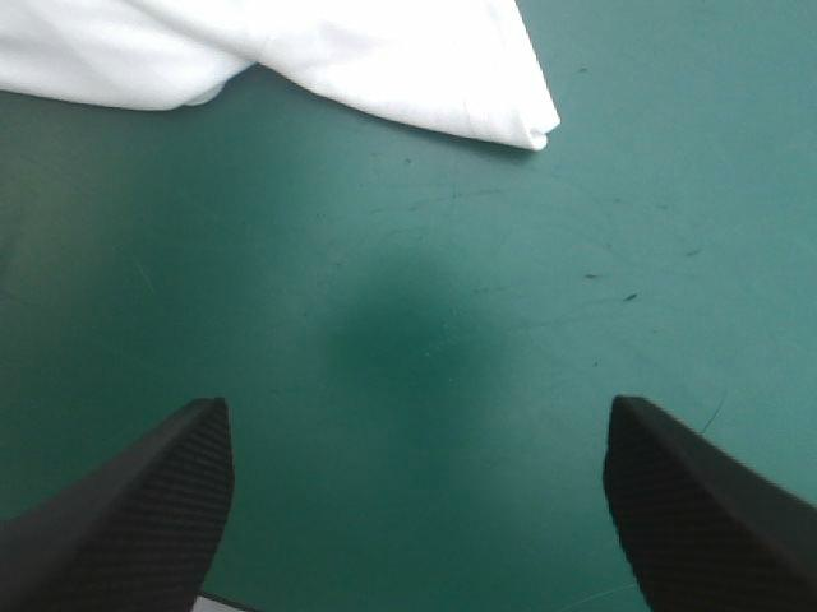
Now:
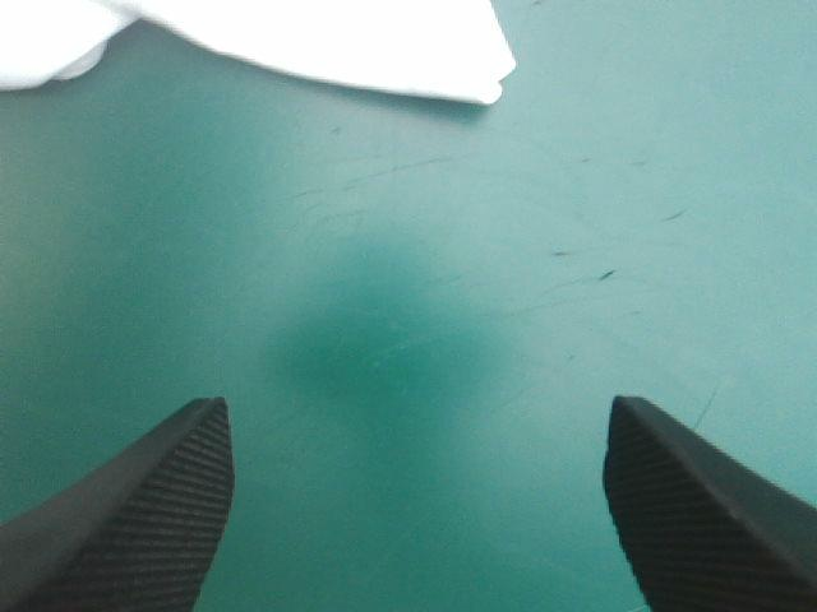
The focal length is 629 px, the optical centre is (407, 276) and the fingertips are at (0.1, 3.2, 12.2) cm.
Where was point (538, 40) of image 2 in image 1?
[580, 101]
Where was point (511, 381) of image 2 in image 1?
[540, 381]
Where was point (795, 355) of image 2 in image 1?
[796, 375]
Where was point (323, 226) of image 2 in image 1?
[387, 238]
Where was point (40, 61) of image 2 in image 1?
[176, 91]
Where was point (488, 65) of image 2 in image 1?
[535, 118]
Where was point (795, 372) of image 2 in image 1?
[796, 390]
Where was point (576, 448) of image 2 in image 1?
[595, 442]
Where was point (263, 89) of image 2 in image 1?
[349, 125]
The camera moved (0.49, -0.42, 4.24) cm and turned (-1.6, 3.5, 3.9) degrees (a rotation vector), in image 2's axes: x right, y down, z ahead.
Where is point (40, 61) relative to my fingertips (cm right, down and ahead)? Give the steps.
Match in image 1: (176, 91)
Lens distortion: small
Corrected for the turn = (176, 91) rotated by (1.6, -3.5, -3.9) degrees = (116, 85)
Shift in x = 116 − 40 = 76 px
Pixels from centre = 116 − 407 = -291 px
Depth = (focal length × move right − pixels from centre × move ahead) / shift = (629 × 0.49 − (-291) × 4.24) / 76 = (308.21 − (-1233.84)) / 76 = 1542.05 / 76 = 20.3 cm
Right of the camera = (x − centre x) × depth / focal length = (40 − 407) × 20.3 / 629 = -11.8 cm
Down from the camera = (y − centre y) × depth / focal length = (61 − 276) × 20.3 / 629 = -6.9 cm
Offset = (right, down, depth) − fingertips = (-11.8, -6.9, 20.3) − (0.1, 3.2, 12.2) = (-11.9, -10.1, 8.1) cm
Between the fingers? no
